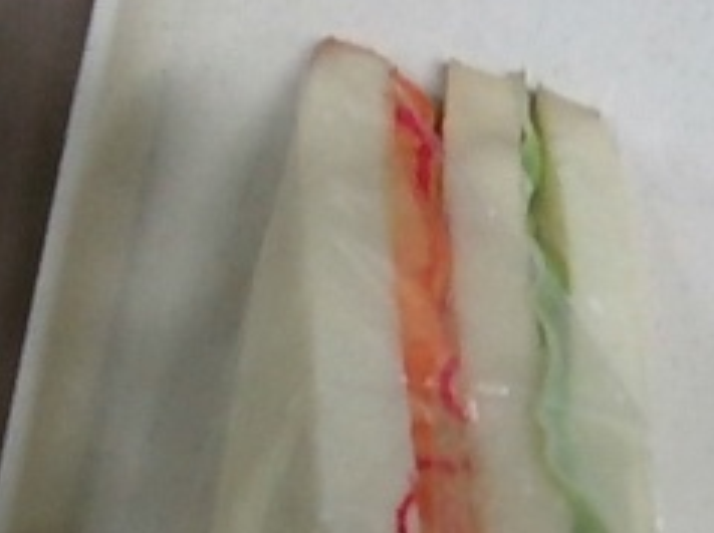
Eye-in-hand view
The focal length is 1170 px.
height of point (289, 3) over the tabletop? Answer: 0.0 centimetres
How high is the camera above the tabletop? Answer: 19.7 centimetres
